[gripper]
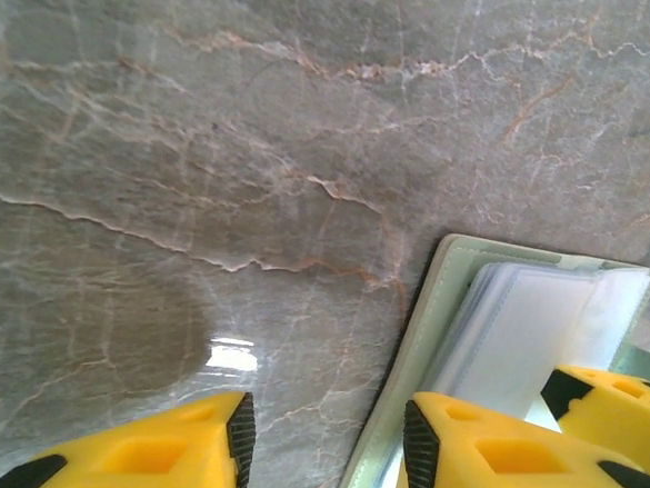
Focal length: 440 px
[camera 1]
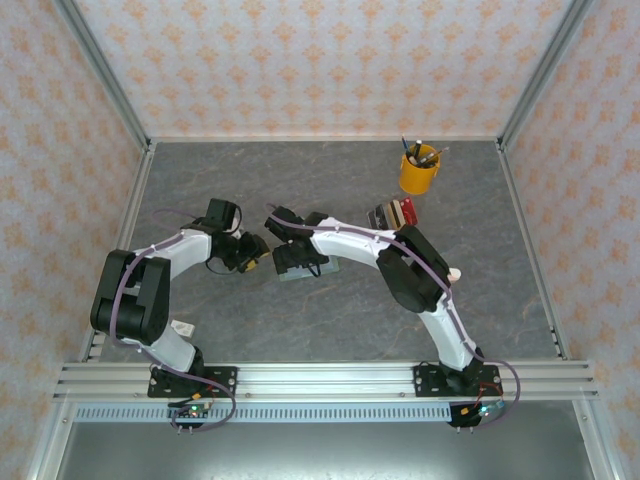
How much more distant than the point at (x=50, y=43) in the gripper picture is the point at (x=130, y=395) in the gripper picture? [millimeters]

about 28 millimeters

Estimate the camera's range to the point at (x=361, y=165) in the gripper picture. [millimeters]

about 100 millimeters

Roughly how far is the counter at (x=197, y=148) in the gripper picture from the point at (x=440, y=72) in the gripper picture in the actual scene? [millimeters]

about 59 millimeters

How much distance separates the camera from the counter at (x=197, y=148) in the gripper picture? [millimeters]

about 79 millimeters

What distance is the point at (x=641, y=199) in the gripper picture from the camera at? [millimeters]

about 181 millimeters

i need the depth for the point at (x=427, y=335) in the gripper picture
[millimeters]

about 137 millimeters

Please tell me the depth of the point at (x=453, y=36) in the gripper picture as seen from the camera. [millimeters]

about 100 millimeters

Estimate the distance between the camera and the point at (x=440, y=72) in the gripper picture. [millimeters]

about 102 millimeters

